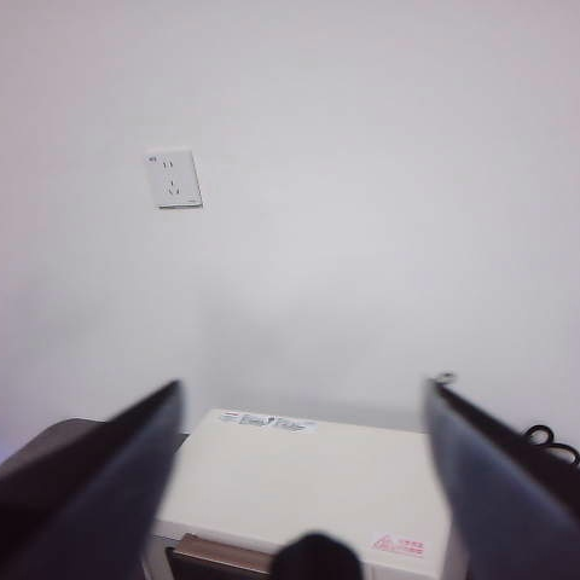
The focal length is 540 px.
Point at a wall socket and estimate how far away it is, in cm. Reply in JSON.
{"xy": [173, 180], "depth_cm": 88.6}
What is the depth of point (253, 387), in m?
0.993
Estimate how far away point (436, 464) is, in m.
0.122
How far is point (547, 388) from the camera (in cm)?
79.4
